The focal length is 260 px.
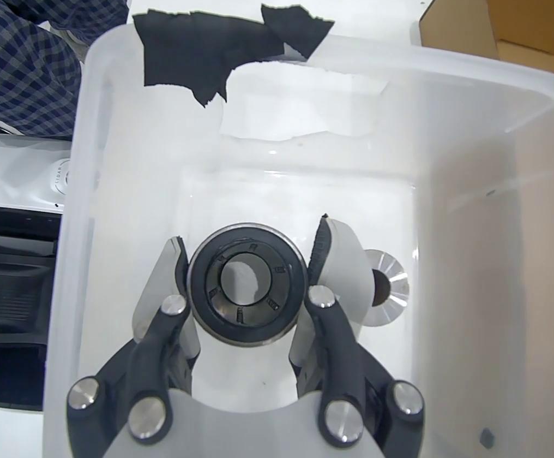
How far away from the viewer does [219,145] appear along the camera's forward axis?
15.9cm

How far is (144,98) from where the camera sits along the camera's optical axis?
10.9 cm

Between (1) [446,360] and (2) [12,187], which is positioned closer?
(1) [446,360]

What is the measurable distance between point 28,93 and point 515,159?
52.5cm

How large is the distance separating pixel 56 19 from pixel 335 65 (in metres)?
0.53

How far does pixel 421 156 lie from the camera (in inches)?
6.61

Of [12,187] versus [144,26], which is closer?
[144,26]

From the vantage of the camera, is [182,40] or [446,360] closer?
[182,40]

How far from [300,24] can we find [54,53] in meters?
0.47

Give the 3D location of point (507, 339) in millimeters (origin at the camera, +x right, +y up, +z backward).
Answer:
(108, -51, -121)

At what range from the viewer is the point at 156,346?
0.231ft

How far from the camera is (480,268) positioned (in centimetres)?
14.1

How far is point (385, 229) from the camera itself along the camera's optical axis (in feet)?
0.62

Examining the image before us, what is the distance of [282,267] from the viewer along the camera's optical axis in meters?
0.11

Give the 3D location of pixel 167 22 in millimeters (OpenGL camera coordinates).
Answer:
(-37, 70, -84)

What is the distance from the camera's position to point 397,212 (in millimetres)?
191

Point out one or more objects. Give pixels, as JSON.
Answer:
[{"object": "black ring-shaped bearing", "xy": [246, 318]}]

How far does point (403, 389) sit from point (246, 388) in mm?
124
